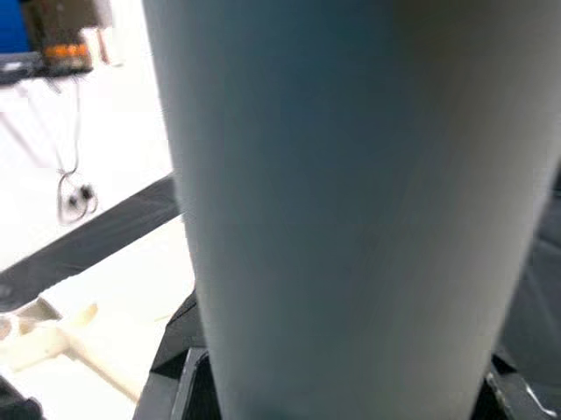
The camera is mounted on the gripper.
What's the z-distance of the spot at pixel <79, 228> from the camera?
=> roughly 0.520 metres
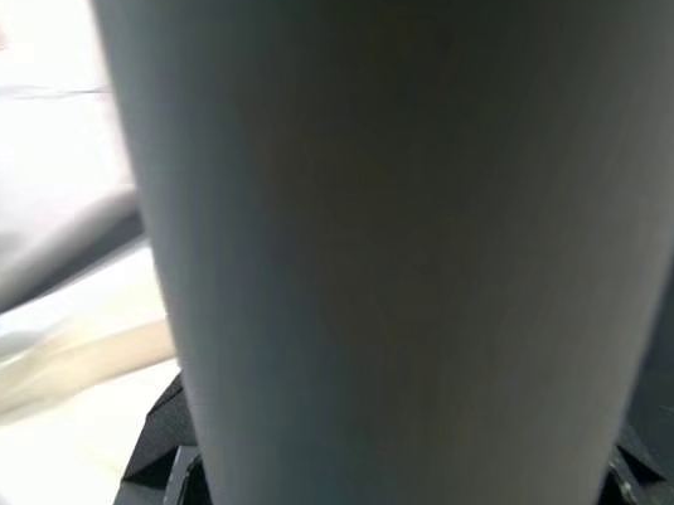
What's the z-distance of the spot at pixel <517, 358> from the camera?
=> roughly 0.051 metres
